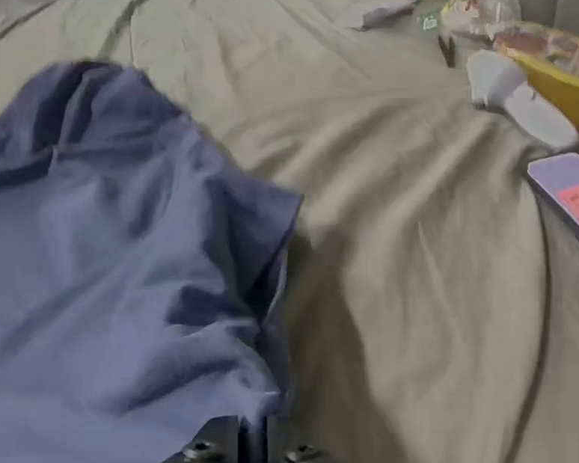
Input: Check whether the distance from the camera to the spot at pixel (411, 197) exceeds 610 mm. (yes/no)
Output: no
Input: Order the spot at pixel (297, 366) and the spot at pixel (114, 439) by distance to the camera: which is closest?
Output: spot at pixel (114, 439)
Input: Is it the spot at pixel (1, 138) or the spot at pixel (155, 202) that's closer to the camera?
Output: spot at pixel (155, 202)
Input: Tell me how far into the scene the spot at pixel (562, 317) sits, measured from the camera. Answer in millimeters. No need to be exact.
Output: 215
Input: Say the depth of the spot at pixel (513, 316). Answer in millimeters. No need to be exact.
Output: 217
